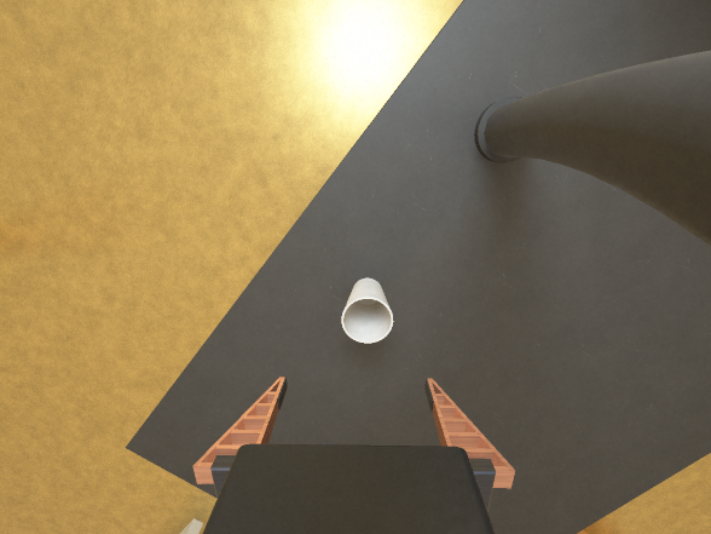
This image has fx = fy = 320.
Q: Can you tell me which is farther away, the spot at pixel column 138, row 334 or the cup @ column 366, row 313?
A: the spot at pixel column 138, row 334
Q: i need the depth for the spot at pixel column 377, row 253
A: 560 mm
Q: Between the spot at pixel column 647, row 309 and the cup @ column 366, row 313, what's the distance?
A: 512 mm
